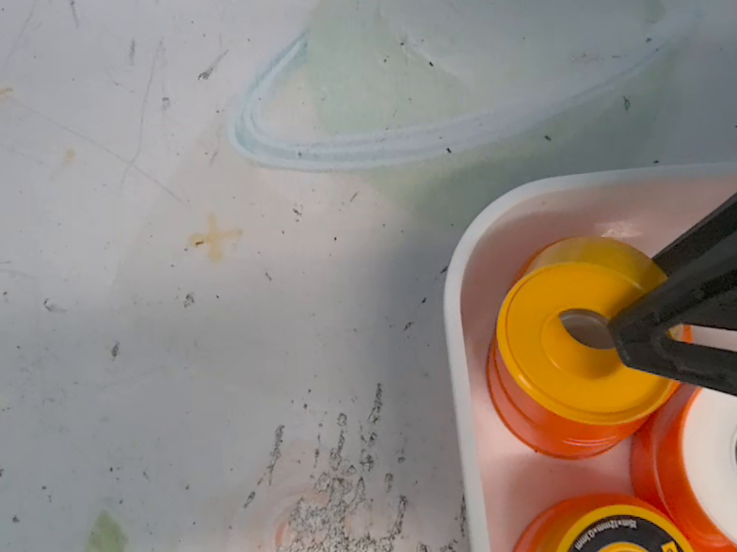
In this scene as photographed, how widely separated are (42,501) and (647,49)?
35.6cm

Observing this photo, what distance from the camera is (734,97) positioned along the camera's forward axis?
324 millimetres

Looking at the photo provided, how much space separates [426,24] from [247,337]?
0.605ft

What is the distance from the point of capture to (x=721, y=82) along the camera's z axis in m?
0.327

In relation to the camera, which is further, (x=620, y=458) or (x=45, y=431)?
(x=45, y=431)

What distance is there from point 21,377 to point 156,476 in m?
0.075

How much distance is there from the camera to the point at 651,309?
0.532 feet

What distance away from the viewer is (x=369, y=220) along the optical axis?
31.0 cm

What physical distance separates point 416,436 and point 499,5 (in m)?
0.227

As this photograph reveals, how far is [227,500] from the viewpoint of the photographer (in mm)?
268

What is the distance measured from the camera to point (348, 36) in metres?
0.350

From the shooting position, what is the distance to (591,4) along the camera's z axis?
0.350 m

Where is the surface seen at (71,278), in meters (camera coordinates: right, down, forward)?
(-0.133, 0.002, 0.310)

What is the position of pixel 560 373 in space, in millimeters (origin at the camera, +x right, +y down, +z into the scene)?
(59, 28, 186)

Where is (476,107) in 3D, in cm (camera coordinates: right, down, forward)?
(5.8, -8.0, 32.9)

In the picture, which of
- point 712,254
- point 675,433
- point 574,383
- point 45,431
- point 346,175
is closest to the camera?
point 712,254

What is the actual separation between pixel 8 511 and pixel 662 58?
371mm

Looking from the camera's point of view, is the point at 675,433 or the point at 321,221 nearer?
the point at 675,433

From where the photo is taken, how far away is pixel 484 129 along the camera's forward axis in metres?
0.324

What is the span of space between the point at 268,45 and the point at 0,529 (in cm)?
24.4

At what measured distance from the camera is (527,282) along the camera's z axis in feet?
0.630

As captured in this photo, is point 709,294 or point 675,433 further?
point 675,433

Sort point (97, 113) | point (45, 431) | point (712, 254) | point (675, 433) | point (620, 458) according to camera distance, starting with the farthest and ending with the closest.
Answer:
point (97, 113)
point (45, 431)
point (620, 458)
point (675, 433)
point (712, 254)
